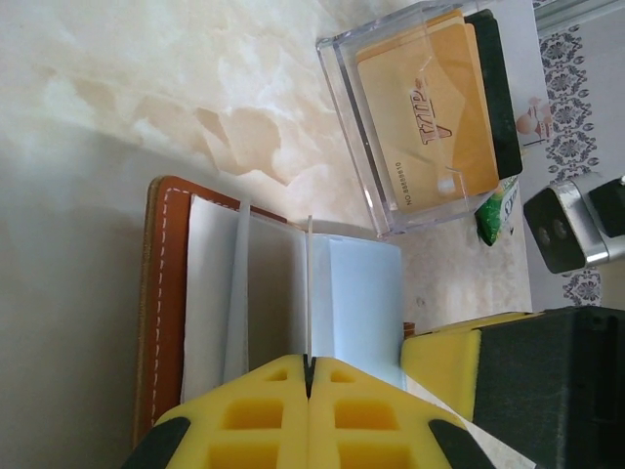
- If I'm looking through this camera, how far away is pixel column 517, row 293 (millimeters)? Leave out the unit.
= 494
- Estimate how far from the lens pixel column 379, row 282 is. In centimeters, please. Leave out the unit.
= 18
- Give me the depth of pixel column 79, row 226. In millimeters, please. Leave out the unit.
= 91
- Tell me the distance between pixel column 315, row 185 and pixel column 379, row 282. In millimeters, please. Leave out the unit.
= 53
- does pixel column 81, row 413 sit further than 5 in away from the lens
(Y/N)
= N
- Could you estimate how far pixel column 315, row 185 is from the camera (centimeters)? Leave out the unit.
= 17
